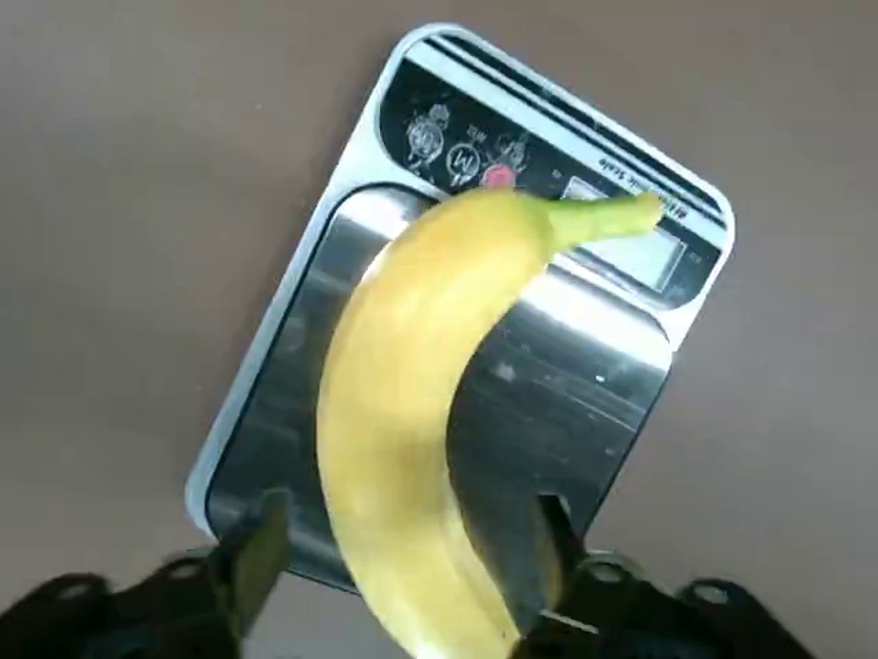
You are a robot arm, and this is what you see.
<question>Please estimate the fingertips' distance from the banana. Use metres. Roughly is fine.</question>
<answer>0.07</answer>
